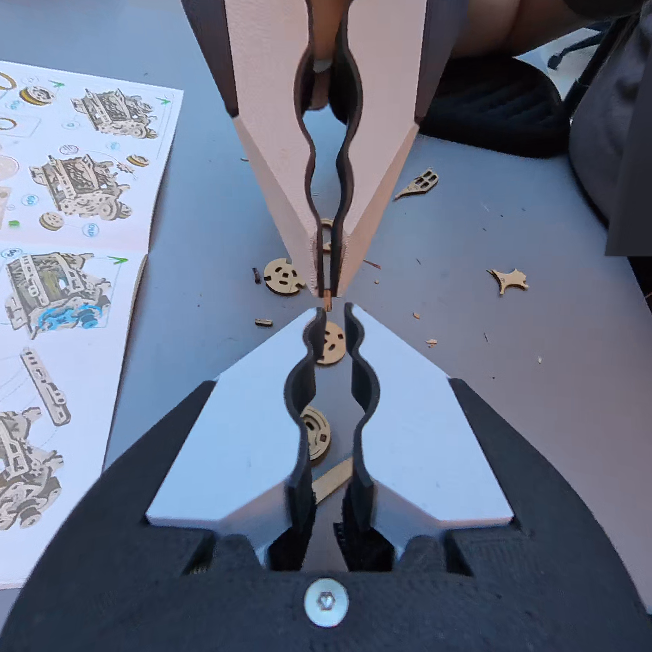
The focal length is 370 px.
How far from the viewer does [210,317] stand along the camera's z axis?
19.9 centimetres

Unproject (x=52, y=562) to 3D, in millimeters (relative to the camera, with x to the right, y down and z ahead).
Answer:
(-43, 38, 59)

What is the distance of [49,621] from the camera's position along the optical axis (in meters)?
0.05

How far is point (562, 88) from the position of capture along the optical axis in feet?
5.87

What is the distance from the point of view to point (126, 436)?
6.44 inches

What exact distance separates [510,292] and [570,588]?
0.713ft

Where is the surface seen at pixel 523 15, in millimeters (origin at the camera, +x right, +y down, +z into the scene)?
(166, -257, 319)

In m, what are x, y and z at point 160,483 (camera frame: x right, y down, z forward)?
(-0.031, 0.030, 0.070)

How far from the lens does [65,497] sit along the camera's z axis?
14.9 cm

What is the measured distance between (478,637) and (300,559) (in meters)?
0.12

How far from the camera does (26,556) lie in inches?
5.42

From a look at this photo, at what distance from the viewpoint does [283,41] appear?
4.73 inches

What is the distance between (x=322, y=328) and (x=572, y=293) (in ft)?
0.69

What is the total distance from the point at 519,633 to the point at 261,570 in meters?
0.04

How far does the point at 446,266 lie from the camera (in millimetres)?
245

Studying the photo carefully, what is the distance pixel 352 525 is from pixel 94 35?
15.16 inches

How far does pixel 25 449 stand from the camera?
15.5 centimetres

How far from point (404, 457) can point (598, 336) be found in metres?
0.23
